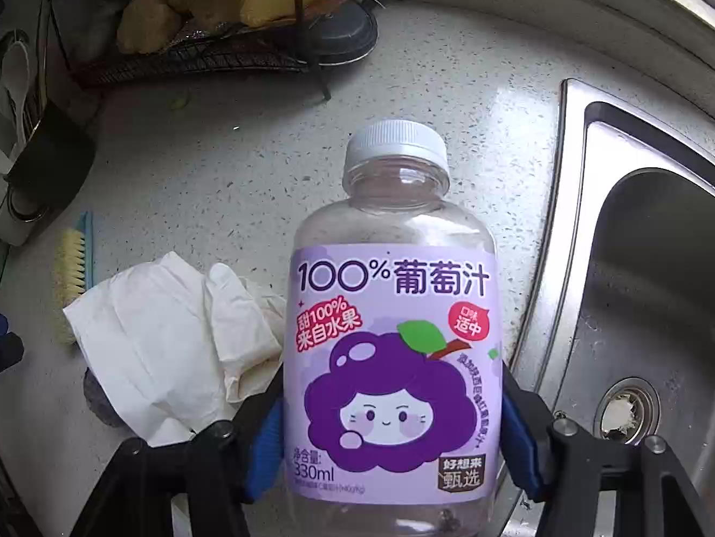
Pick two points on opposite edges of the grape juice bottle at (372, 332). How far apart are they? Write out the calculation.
True span: about 5.9 cm
Edges: (287, 332), (501, 332)
Apparent span = 501 - 287 = 214 px
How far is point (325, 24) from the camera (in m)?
0.153
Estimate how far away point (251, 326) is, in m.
0.128
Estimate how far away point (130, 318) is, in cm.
10.6
